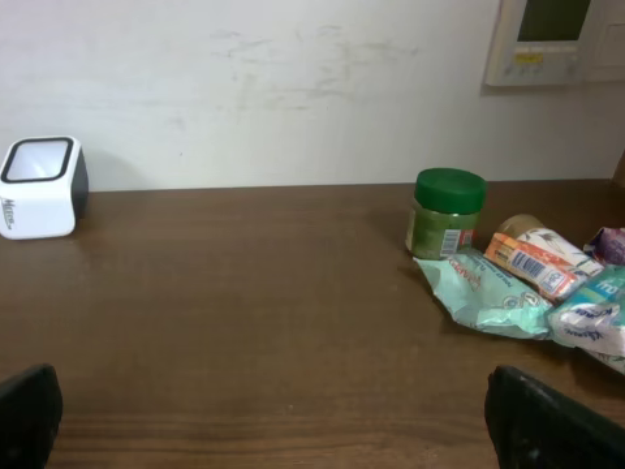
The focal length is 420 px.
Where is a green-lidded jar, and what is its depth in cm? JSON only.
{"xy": [449, 193], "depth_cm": 39.9}
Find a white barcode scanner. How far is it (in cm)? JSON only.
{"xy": [42, 183], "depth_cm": 48.6}
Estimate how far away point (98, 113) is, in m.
0.57
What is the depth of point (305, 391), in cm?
30.3
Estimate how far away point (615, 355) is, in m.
0.28
